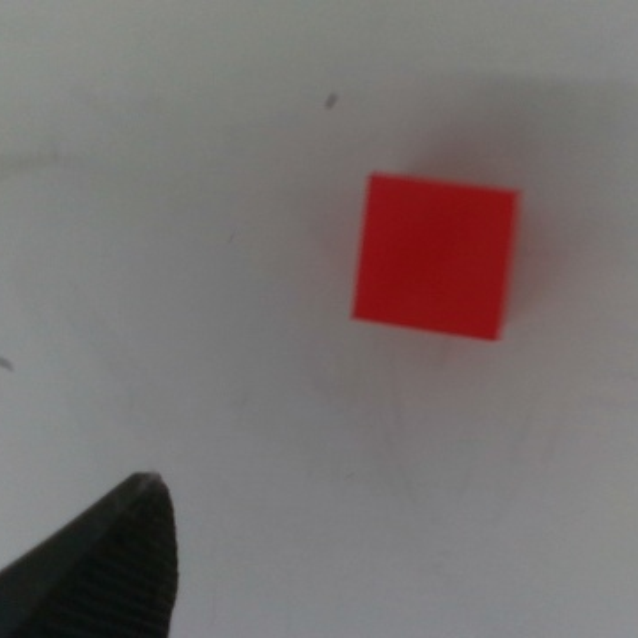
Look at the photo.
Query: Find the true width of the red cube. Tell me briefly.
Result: Best guess: 2 inches.
